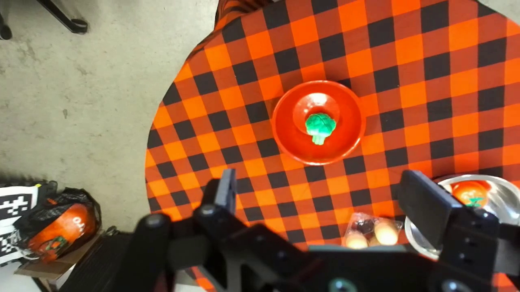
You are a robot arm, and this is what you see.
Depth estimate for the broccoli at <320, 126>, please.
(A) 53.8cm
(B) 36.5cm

(A)

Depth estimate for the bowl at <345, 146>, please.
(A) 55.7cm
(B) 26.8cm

(A)

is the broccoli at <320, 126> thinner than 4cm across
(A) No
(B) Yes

(A)

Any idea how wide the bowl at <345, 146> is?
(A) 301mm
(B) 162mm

(B)

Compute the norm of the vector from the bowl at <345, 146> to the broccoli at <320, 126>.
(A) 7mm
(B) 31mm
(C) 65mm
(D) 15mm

(C)

